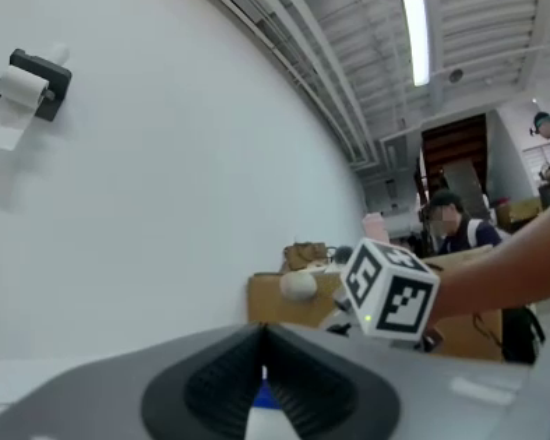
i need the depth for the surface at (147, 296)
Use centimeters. about 48.6 cm
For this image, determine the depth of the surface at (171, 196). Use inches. about 24.3 in
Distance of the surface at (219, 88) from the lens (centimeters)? about 95.1 cm
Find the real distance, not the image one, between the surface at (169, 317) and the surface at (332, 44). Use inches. about 108.5 in
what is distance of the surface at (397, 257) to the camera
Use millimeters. about 187 mm
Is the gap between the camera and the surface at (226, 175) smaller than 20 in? no
